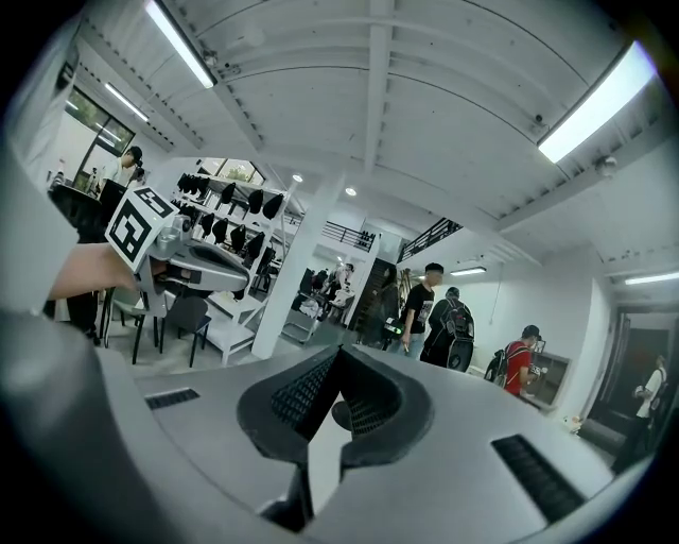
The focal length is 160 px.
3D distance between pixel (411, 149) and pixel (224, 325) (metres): 3.22
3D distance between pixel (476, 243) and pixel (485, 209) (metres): 1.16
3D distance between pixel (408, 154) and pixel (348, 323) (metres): 3.54
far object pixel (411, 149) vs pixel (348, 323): pixel (348, 323)
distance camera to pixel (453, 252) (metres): 3.51
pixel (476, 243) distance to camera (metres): 2.66
